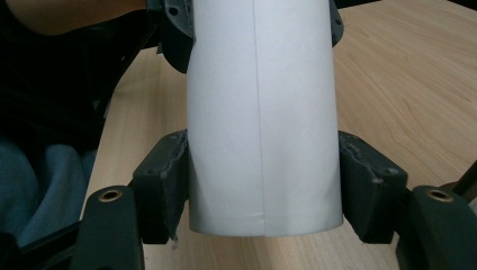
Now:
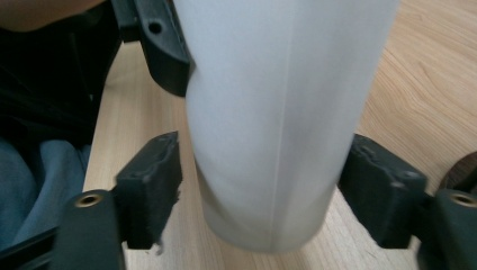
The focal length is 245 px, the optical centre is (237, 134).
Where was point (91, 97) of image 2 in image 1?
[96, 103]
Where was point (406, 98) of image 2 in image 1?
[392, 131]
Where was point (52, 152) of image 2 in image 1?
[57, 156]
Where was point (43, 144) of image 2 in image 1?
[49, 148]
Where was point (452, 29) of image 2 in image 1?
[434, 73]
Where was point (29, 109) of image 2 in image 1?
[41, 113]
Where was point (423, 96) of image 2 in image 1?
[406, 130]
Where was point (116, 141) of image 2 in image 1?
[121, 149]
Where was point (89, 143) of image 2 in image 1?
[91, 149]
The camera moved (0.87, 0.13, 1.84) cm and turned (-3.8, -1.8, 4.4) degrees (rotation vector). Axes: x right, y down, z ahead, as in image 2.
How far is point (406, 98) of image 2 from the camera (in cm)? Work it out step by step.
Match in image 1: (392, 131)
Lens distortion: small
Without the rotation = (392, 131) rotated by (3.8, 1.8, -4.4) degrees = (402, 102)
Shift in x = 402 − 406 = -4 px, too small to triangulate
Depth ≈ 22.1 cm
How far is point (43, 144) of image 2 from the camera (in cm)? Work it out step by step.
Match in image 1: (49, 148)
Lens distortion: small
Without the rotation = (49, 148) rotated by (3.8, 1.8, -4.4) degrees = (63, 145)
Shift in x = 63 − 43 = 20 px
Pixels from centre = 63 − 237 = -174 px
Depth = (focal length × move right − pixels from centre × move ahead) / shift = (245 × 0.87 − (-174) × 1.84) / 20 = (213.15 − (-320.16)) / 20 = 533.31 / 20 = 26.7 cm
